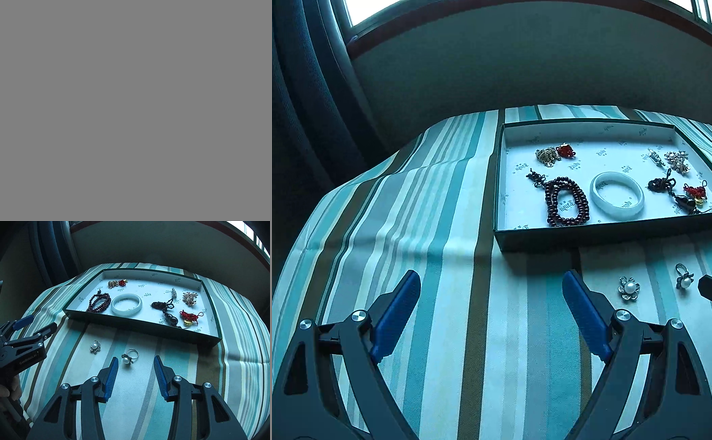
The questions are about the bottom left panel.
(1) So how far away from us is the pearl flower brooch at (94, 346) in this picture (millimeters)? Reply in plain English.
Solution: 167 mm or so.
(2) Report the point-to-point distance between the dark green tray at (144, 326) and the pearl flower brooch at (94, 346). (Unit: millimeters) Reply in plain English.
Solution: The distance is about 91 mm.
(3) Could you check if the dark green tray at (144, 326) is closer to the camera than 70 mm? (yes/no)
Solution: no
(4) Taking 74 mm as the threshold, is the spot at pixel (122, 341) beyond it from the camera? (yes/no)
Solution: yes
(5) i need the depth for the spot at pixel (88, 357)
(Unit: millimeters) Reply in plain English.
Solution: 164 mm or so.
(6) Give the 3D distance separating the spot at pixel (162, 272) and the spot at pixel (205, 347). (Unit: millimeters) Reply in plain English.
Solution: 238 mm
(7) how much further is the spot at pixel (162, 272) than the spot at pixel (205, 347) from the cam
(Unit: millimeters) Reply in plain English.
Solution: By about 105 mm.
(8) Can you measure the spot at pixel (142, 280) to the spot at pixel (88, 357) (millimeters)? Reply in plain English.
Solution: Around 262 mm.
